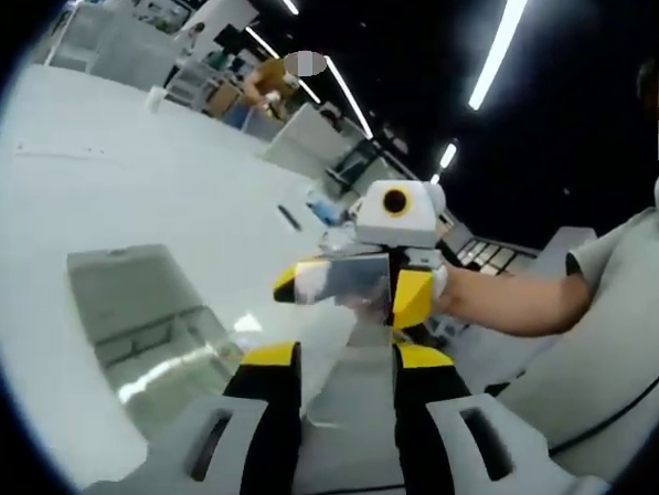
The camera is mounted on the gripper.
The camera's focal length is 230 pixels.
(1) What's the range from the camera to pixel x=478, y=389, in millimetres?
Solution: 1515 mm
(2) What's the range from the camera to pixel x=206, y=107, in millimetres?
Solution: 3244 mm
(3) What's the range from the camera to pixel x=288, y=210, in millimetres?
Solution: 841 mm
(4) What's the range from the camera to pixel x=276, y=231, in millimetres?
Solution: 648 mm
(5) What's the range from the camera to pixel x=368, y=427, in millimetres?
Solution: 255 mm
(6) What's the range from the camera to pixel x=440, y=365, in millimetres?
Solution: 78 mm
